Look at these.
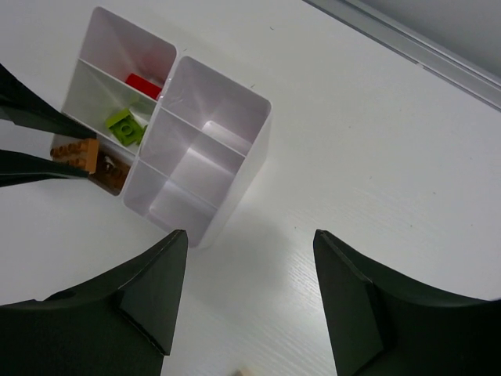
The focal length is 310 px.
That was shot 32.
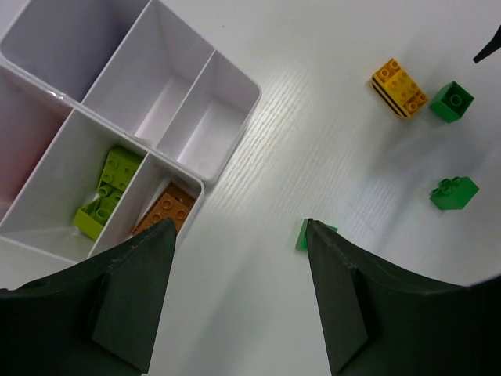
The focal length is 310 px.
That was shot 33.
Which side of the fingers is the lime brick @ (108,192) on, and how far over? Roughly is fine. Left 13 cm
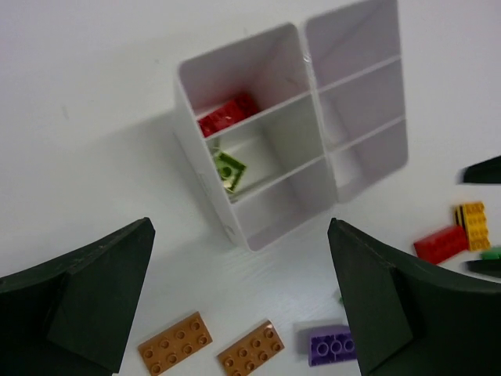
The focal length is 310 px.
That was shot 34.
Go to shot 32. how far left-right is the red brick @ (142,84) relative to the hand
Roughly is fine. Left 13 cm
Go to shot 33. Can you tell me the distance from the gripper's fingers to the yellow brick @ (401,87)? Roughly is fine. 28 cm
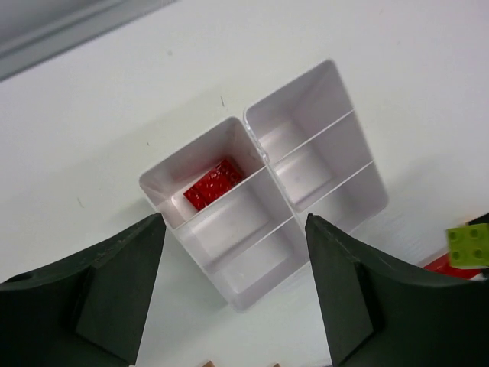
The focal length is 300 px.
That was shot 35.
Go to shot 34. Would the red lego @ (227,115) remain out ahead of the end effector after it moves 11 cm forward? Yes
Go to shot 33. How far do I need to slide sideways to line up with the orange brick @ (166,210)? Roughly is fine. Left 7 cm
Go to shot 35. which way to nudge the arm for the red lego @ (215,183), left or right Left
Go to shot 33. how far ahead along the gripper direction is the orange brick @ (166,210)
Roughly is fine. 9 cm
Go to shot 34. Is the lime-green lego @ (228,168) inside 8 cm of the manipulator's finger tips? No
